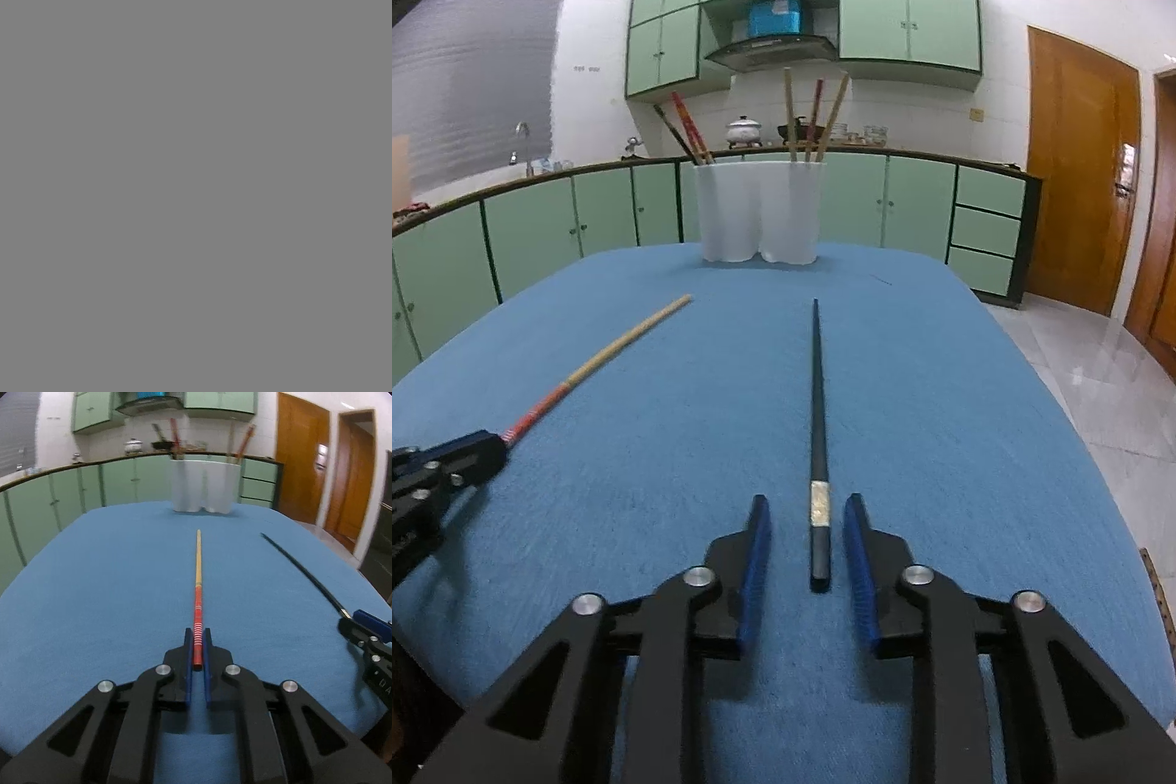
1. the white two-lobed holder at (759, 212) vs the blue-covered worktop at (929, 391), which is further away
white two-lobed holder
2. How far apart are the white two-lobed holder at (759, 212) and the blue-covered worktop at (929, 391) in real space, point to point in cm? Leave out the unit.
30.7
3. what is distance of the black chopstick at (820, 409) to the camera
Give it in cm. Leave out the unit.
17.4
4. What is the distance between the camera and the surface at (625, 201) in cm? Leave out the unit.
171.9
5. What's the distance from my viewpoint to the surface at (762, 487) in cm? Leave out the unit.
13.8
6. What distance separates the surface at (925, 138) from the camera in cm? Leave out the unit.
187.2
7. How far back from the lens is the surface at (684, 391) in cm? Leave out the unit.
19.5
